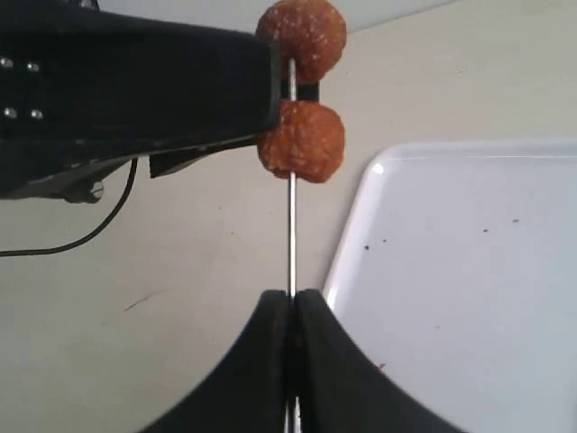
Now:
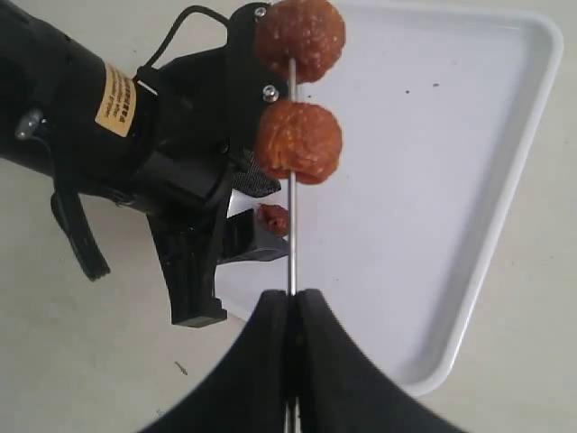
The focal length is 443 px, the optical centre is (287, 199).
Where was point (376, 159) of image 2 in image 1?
[466, 303]
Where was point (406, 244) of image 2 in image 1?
[519, 405]
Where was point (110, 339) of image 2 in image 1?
out of view
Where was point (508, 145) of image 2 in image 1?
out of view
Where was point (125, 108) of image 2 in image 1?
moved
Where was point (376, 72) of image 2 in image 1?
[449, 211]
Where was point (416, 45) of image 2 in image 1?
[487, 180]
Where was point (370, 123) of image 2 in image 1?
[453, 264]
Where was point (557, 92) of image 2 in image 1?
out of view
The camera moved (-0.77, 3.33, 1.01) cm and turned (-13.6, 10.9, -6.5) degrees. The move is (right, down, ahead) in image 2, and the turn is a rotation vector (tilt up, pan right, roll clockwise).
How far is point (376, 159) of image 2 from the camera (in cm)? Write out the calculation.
In image 1: (466, 303)
Lens distortion: small
With the camera's turn undone = (466, 303) rotated by (13.6, -10.9, 6.5) degrees = (364, 207)
Parallax in y = 207 - 159 = 48 px
Pixels from centre = 207 - 199 = 8 px
Depth = (focal length * move down - pixels from centre * move ahead) / parallax = (443 * 3.33 - 8 * 1.01) / 48 = (1475.19 - 8.08) / 48 = 1467.11 / 48 = 30.6 cm
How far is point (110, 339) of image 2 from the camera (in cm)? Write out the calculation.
In image 1: out of view, so can't triangulate
Depth ~ 34.7 cm
